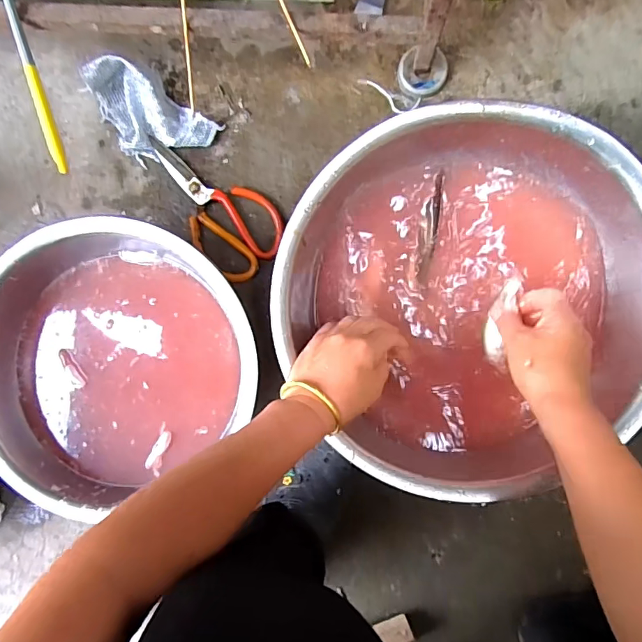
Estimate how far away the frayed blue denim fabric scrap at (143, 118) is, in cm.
54.7
